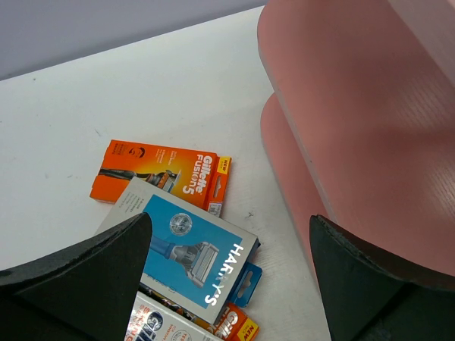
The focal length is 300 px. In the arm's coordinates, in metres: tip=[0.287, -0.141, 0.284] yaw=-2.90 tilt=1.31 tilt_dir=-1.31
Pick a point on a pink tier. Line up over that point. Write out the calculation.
Pink tier: pixel (391, 142)
Going straight down, the gripper lands at: (253, 277)
Error right in the image ≈ 0.121 m
Error up in the image ≈ 0.087 m
Image right, in the arm's axes = (cos(yaw), sin(yaw)) = (cos(-2.90), sin(-2.90)) = (-0.971, -0.239)
Image up, in the arm's axes = (-sin(yaw), cos(yaw)) = (0.239, -0.971)
Move = error right × image right + error up × image up = 0.121 × (-0.971, -0.239) + 0.087 × (0.239, -0.971) = (-0.097, -0.113) m
Goal = tip + move = (0.287, -0.141) + (-0.097, -0.113) = (0.190, -0.254) m
Distance to move = √((-0.097)² + (-0.113)²) = 0.149 m
Lined up before the move (within 0.02 m)? 0.149 ≥ 0.02, so no
